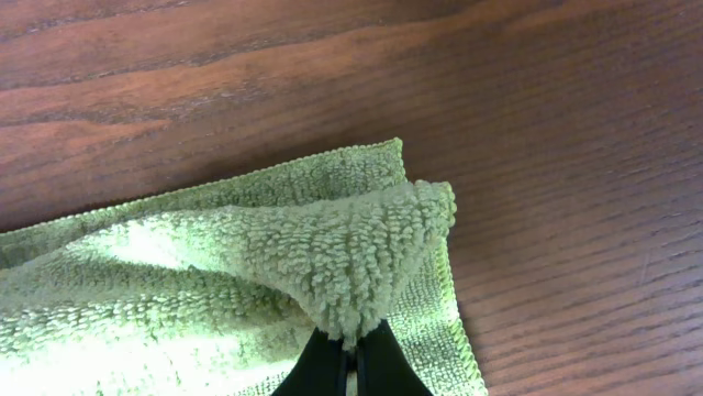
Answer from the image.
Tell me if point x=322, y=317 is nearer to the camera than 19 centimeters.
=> yes
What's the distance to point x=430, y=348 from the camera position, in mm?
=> 126 millimeters
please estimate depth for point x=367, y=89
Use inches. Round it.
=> 5 inches
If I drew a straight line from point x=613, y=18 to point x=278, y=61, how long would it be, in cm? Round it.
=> 13 centimeters
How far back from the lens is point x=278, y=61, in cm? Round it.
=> 14 centimeters
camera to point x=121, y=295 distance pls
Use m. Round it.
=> 0.12 meters
